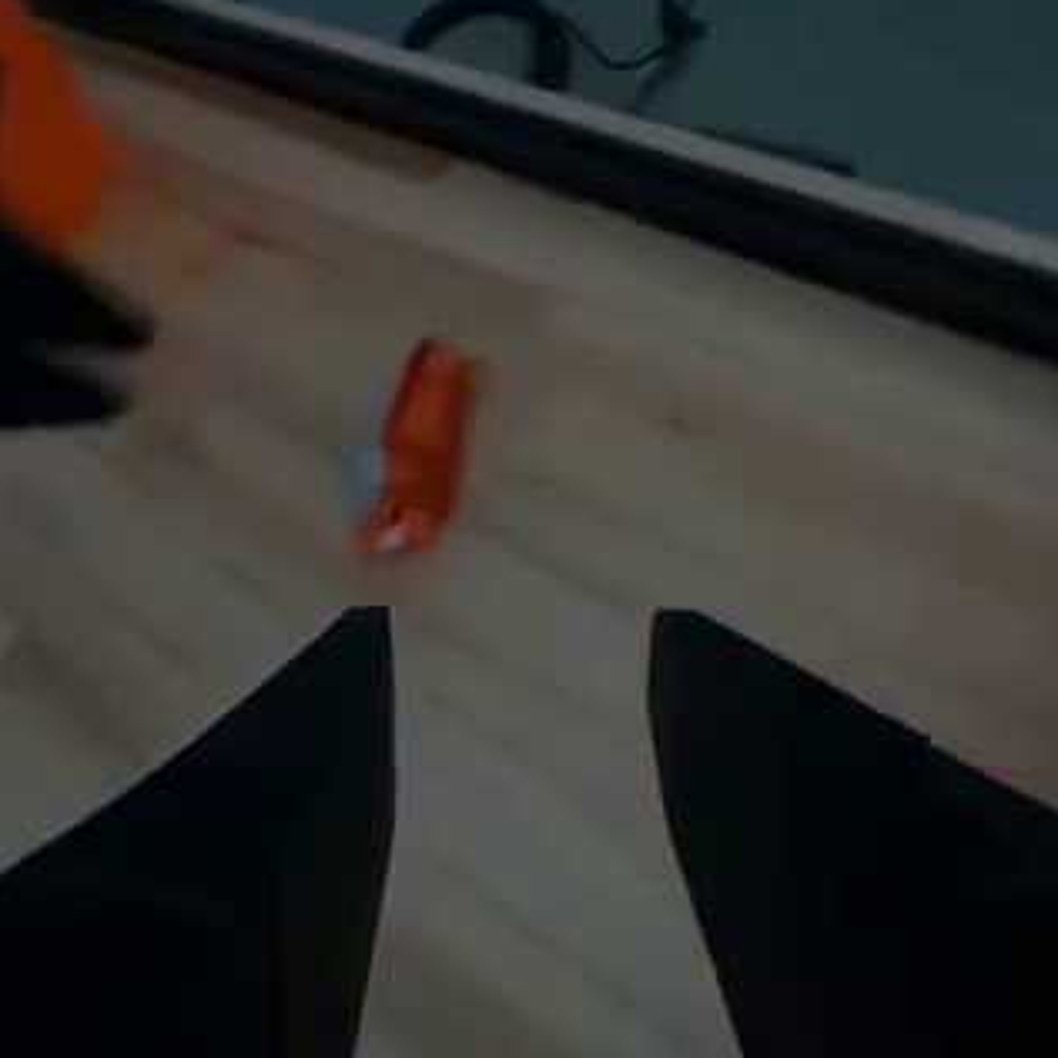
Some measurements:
> What's the biggest dimension of the orange wrapper seen at 410,470?
approximately 8 centimeters
> Edge to edge, how wide is the orange wrapper seen at 410,470?
approximately 3 centimeters
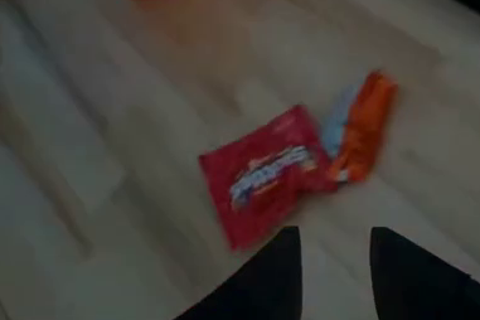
> Edge to edge, how wide is the red candy?
approximately 8 centimeters
